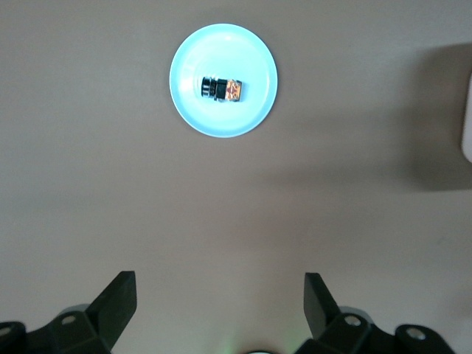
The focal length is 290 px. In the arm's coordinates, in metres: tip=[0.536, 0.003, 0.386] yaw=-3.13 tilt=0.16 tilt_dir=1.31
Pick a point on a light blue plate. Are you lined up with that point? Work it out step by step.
Light blue plate: pixel (222, 51)
Where the gripper would land: (241, 163)
Error right in the image ≈ -0.030 m
Error up in the image ≈ 0.197 m
Image right, in the arm's axes = (cos(yaw), sin(yaw)) = (cos(-3.13), sin(-3.13)) = (-1.000, -0.012)
Image up, in the arm's axes = (-sin(yaw), cos(yaw)) = (0.012, -1.000)
Move = error right * image right + error up * image up = -0.030 * (-1.000, -0.012) + 0.197 * (0.012, -1.000) = (0.032, -0.197) m
Target = tip + move = (0.536, 0.003) + (0.032, -0.197) = (0.568, -0.194) m
Distance to move = sqrt(0.032^2 + (-0.197)^2) = 0.200 m
Lined up (within 0.02 m)? 0.200 >= 0.02, so no
